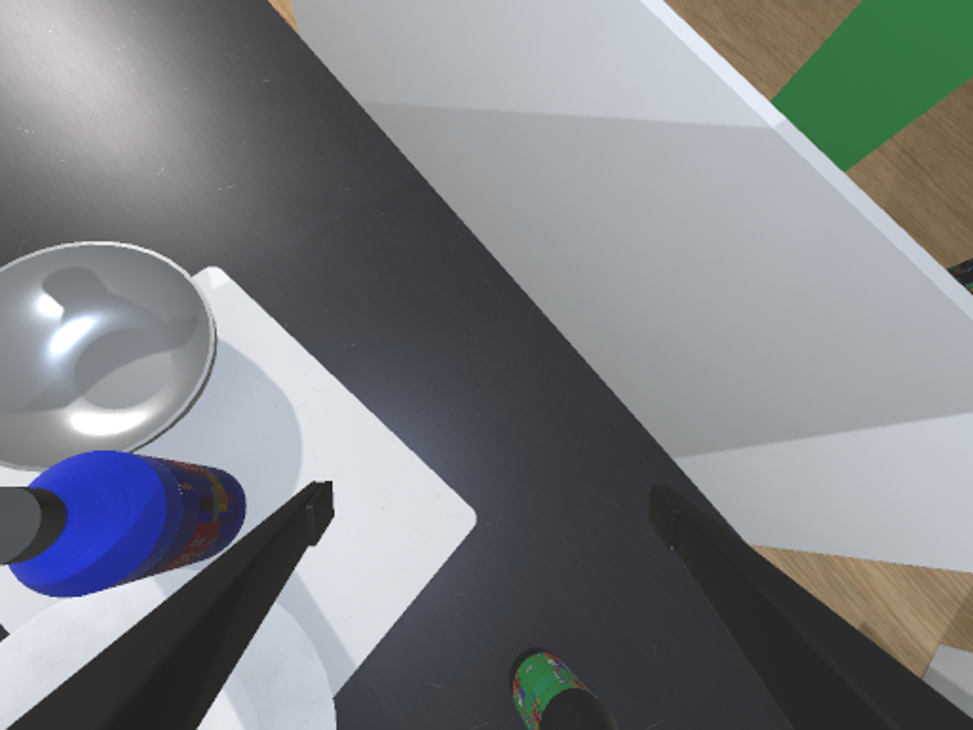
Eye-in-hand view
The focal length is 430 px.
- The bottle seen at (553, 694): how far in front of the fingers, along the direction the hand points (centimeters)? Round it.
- 11 cm
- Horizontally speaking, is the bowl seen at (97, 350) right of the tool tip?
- no
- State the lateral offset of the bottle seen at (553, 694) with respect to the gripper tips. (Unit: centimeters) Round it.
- 4 cm to the right
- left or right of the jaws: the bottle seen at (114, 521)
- left
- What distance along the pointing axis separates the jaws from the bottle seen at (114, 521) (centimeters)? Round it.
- 7 cm
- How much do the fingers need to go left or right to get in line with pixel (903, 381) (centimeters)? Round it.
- 36 cm to the right
